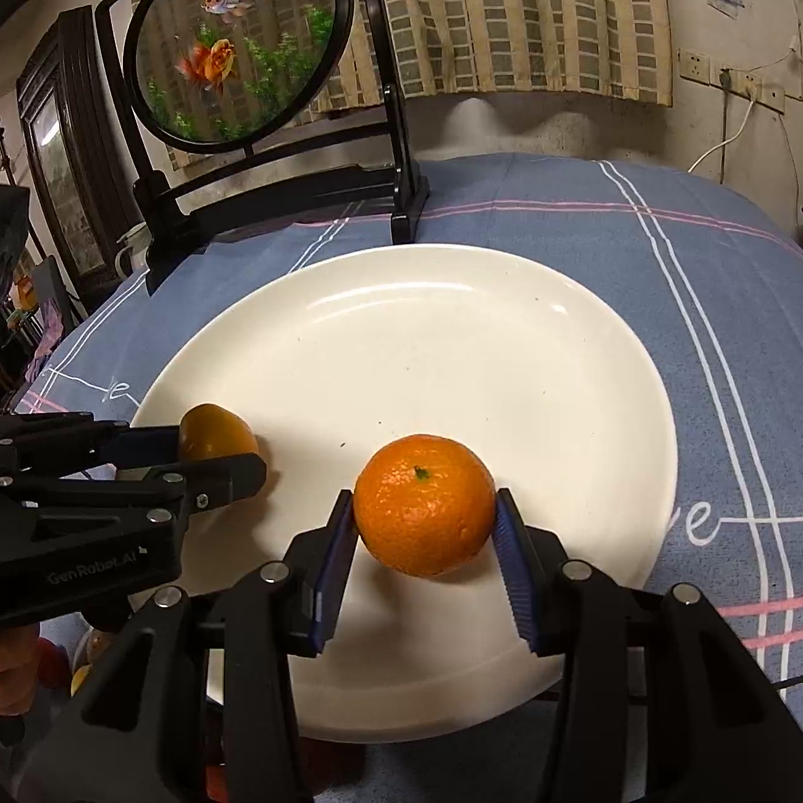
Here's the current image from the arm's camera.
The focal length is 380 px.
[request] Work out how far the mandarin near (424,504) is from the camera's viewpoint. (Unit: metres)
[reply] The depth is 0.098m.
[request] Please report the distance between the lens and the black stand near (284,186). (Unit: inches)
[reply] That's 13.8in.
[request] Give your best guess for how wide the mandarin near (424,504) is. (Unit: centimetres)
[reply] roughly 4.2cm
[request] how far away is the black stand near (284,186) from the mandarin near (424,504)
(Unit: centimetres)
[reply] 40.0cm or so.
